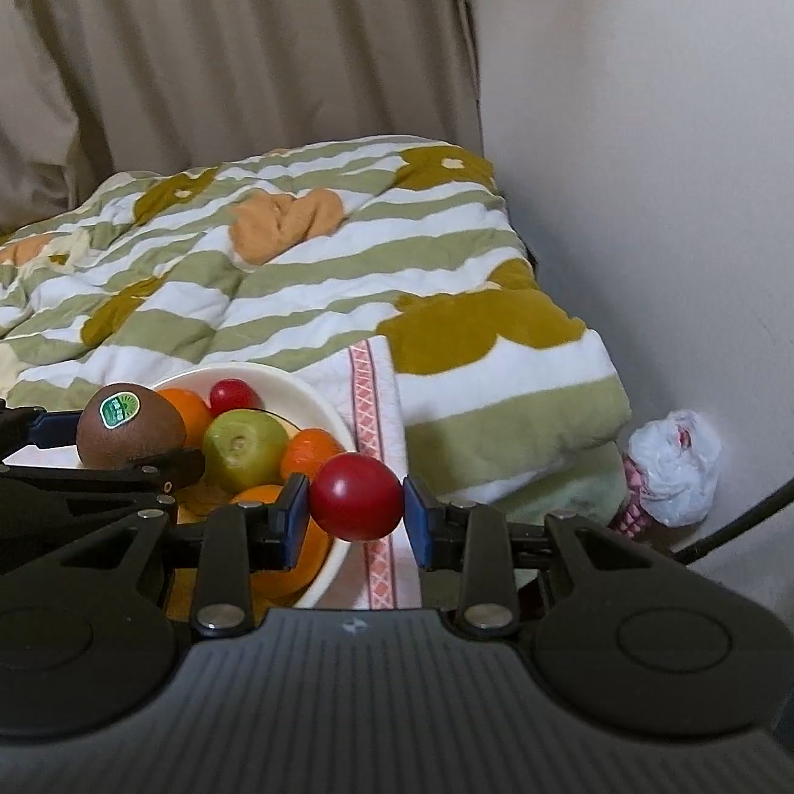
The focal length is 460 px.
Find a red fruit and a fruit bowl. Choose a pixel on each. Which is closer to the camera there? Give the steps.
Red fruit: pixel (354, 495), depth ≈ 12.8 cm
Fruit bowl: pixel (290, 398), depth ≈ 29.0 cm
Comparison: 12.8 < 29.0
Closer to the camera: red fruit
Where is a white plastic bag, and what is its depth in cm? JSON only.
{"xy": [674, 451], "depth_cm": 49.5}
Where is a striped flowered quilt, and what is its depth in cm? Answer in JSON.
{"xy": [283, 258], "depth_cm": 77.7}
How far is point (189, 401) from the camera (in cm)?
27.6
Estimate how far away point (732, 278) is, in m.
0.384
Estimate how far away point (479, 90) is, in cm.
100.1
